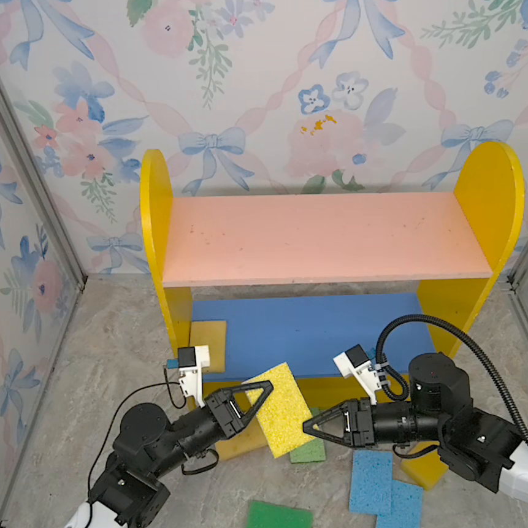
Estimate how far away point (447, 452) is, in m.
0.575
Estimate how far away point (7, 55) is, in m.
0.838
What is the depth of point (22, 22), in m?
0.800
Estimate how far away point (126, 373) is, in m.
1.044
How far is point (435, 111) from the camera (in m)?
0.928
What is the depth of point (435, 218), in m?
0.757
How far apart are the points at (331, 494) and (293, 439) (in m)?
0.279
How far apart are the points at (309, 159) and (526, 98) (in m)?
0.440
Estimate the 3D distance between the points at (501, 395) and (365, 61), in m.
0.668
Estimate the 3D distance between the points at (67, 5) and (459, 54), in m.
0.700
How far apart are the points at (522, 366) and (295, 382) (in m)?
0.661
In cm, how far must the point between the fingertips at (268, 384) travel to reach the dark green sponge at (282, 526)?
30.1
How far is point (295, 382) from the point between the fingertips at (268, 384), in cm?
4.1
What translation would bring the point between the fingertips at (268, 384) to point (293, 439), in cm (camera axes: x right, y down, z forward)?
3.6, 7.5, -3.0
